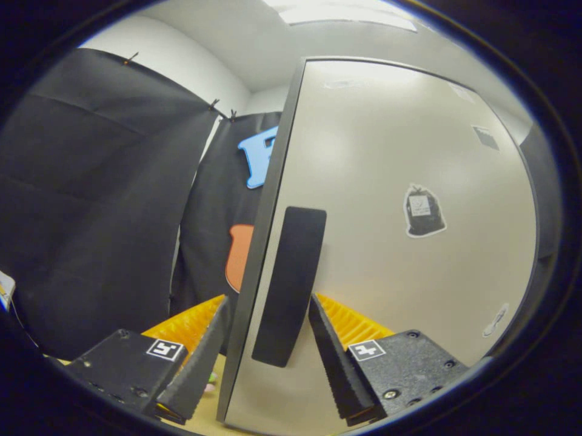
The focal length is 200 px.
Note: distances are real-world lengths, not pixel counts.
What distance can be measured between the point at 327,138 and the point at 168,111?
0.840m

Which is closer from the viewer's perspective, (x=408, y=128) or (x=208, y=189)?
(x=408, y=128)

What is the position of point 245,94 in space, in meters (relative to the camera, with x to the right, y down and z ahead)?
(-0.363, -1.274, 1.374)

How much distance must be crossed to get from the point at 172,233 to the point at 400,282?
0.865 metres

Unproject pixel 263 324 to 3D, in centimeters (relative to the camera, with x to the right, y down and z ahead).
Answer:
(-1.9, 9.6, 13.0)

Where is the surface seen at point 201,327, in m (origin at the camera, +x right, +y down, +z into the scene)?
(-0.049, 0.071, 0.085)

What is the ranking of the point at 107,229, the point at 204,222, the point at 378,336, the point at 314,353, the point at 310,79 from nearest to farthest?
1. the point at 378,336
2. the point at 314,353
3. the point at 310,79
4. the point at 107,229
5. the point at 204,222

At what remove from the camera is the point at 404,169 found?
15.2 centimetres

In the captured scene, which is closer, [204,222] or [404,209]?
[404,209]

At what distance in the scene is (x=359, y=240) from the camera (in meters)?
0.151

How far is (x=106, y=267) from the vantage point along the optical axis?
0.432 m

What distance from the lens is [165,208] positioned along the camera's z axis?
0.698 metres

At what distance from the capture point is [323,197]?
0.557 feet

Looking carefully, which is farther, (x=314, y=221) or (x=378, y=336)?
(x=314, y=221)

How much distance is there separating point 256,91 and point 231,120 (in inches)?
33.67

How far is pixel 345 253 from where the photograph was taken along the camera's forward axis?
0.152 metres

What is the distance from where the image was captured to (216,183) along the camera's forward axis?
2.679 ft

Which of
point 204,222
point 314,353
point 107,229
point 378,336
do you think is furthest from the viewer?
point 204,222

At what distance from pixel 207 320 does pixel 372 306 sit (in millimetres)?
123

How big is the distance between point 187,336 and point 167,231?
2.635ft

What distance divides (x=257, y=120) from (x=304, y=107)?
78.9cm

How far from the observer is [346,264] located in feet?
0.489

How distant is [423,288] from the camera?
12.1cm
